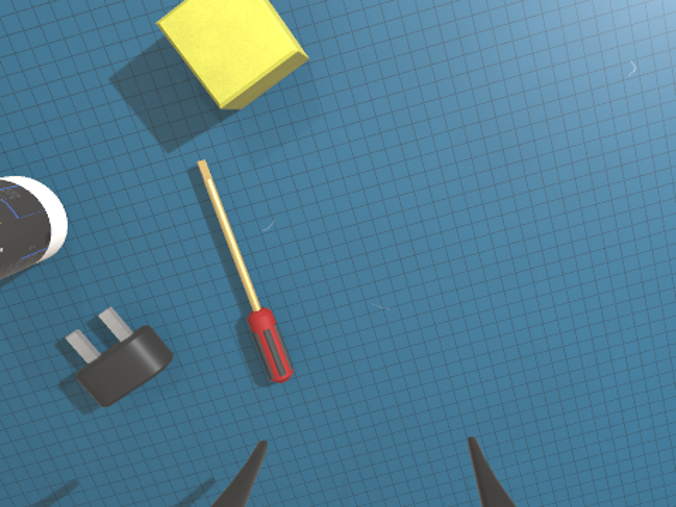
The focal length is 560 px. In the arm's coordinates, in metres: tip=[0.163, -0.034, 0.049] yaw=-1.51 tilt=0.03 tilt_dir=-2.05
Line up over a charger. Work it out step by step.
Charger: at (120, 361)
Going straight down, the gripper lands at: (372, 303)
Gap right in the image ≈ -0.128 m
Gap up in the image ≈ -0.019 m
Image right, in the arm's axes = (cos(yaw), sin(yaw)) = (cos(-1.51), sin(-1.51)) = (0.061, -0.998)
Image up, in the arm's axes = (-sin(yaw), cos(yaw)) = (0.998, 0.061)
Move = gap right · image right + gap up · image up = -0.128 · (0.061, -0.998) + (-0.019) · (0.998, 0.061) = (-0.027, 0.127) m
Goal = tip + move = (0.163, -0.034) + (-0.027, 0.127) = (0.136, 0.093) m
Distance to move = √((-0.027)² + 0.127²) = 0.130 m
Lined up before moving (within 0.02 m)? 0.130 ≥ 0.02, so no
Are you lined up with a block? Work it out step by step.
Block: at (233, 47)
Going straight down, the gripper lands at: (372, 303)
Gap right in the image ≈ -0.055 m
Gap up in the image ≈ 0.129 m
Image right, in the arm's axes = (cos(yaw), sin(yaw)) = (cos(-1.51), sin(-1.51)) = (0.061, -0.998)
Image up, in the arm's axes = (-sin(yaw), cos(yaw)) = (0.998, 0.061)
Move = gap right · image right + gap up · image up = -0.055 · (0.061, -0.998) + 0.129 · (0.998, 0.061) = (0.125, 0.063) m
Goal = tip + move = (0.163, -0.034) + (0.125, 0.063) = (0.288, 0.029) m
Distance to move = √(0.125² + 0.063²) = 0.140 m
Lined up (within 0.02 m)? 0.140 ≥ 0.02, so no
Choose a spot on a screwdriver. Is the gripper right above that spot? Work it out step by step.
Screwdriver: at (258, 314)
Going straight down, the gripper lands at: (372, 303)
Gap right in the image ≈ -0.060 m
Gap up in the image ≈ 0.000 m
Image right, in the arm's axes = (cos(yaw), sin(yaw)) = (cos(-1.51), sin(-1.51)) = (0.061, -0.998)
Image up, in the arm's axes = (-sin(yaw), cos(yaw)) = (0.998, 0.061)
Move = gap right · image right + gap up · image up = -0.060 · (0.061, -0.998) + 0.000 · (0.998, 0.061) = (-0.004, 0.060) m
Goal = tip + move = (0.163, -0.034) + (-0.004, 0.060) = (0.159, 0.026) m
Distance to move = √((-0.004)² + 0.060²) = 0.060 m
Lined up (within 0.02 m)? 0.060 ≥ 0.02, so no
